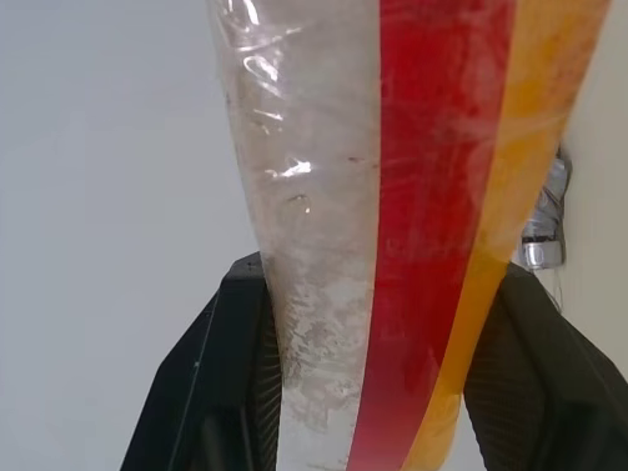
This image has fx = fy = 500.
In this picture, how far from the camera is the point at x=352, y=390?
Depth: 8.2 centimeters.
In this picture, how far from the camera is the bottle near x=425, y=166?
Depth: 5.9 centimeters.
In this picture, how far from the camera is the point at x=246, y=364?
Depth: 6.3 centimeters.
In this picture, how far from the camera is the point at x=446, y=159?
Depth: 5.8 centimeters.
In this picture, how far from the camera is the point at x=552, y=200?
Depth: 43.3 centimeters.
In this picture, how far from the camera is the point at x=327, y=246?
Depth: 6.6 centimeters.
